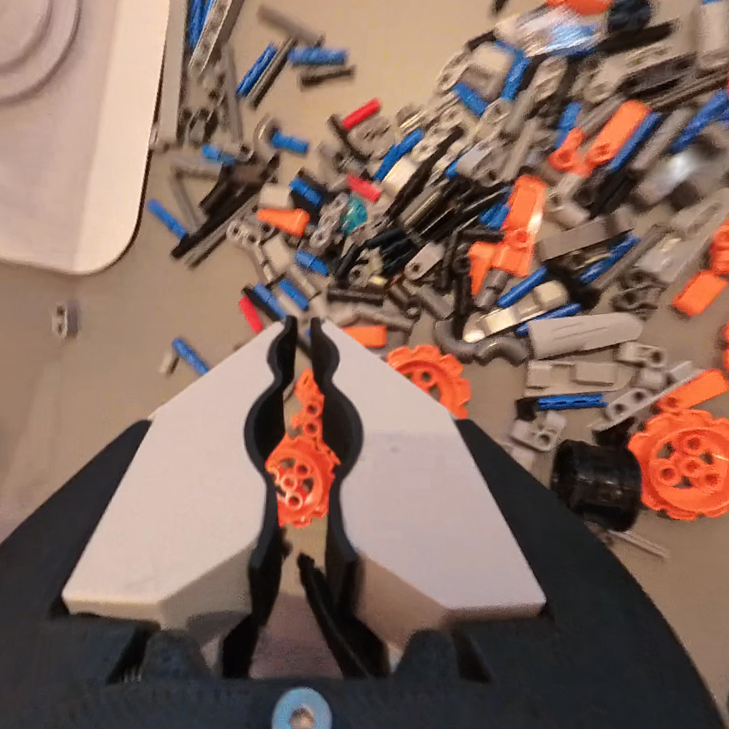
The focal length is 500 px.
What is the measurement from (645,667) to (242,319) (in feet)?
0.61

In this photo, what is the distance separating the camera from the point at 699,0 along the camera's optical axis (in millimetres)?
196

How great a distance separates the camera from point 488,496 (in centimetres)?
8.1

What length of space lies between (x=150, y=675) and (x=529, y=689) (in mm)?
42

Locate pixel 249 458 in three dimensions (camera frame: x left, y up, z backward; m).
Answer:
(0.020, -0.016, -0.084)

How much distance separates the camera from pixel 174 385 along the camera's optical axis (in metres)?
0.22

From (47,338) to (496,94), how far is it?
22.4cm

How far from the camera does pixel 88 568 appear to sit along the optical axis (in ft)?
0.21

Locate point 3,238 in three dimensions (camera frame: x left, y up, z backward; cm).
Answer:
(17.4, 6.1, -22.0)

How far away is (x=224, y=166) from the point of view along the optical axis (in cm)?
20.6

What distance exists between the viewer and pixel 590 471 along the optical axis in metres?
0.18

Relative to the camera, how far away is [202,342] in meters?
0.22

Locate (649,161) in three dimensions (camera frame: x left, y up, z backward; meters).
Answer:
(-0.098, 0.071, -0.190)

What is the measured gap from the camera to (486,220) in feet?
0.66

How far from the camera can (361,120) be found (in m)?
0.21
